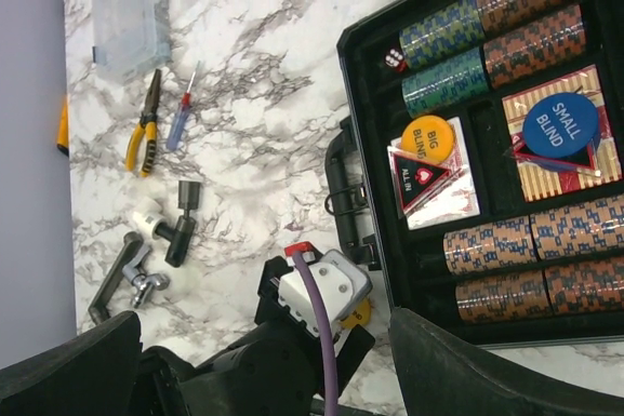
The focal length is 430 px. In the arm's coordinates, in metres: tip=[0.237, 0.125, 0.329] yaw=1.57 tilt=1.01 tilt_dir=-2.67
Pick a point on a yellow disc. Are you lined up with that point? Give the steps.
Yellow disc: pixel (427, 135)
Going straight down, the gripper lands at: (463, 276)
Error right in the image ≈ -0.030 m
Error up in the image ≈ 0.130 m
Image right, in the arm's axes = (cos(yaw), sin(yaw)) = (cos(1.57), sin(1.57)) = (0.001, 1.000)
Image up, in the arm's axes = (-sin(yaw), cos(yaw)) = (-1.000, 0.001)
Move = error right · image right + error up · image up = -0.030 · (0.001, 1.000) + 0.130 · (-1.000, 0.001) = (-0.130, -0.030) m
Goal = tip + move = (0.237, 0.125) + (-0.130, -0.030) = (0.107, 0.095) m
Length of the move = √((-0.130)² + (-0.030)²) = 0.133 m
Lined up (within 0.02 m)? 0.133 ≥ 0.02, so no
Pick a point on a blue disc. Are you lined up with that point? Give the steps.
Blue disc: pixel (562, 123)
Going straight down, the gripper lands at: (463, 276)
Error right in the image ≈ 0.076 m
Error up in the image ≈ 0.118 m
Image right, in the arm's axes = (cos(yaw), sin(yaw)) = (cos(1.57), sin(1.57)) = (0.001, 1.000)
Image up, in the arm's axes = (-sin(yaw), cos(yaw)) = (-1.000, 0.001)
Move = error right · image right + error up · image up = 0.076 · (0.001, 1.000) + 0.118 · (-1.000, 0.001) = (-0.118, 0.076) m
Goal = tip + move = (0.237, 0.125) + (-0.118, 0.076) = (0.119, 0.201) m
Length of the move = √((-0.118)² + 0.076²) = 0.140 m
Lined up (within 0.02 m)? 0.140 ≥ 0.02, so no
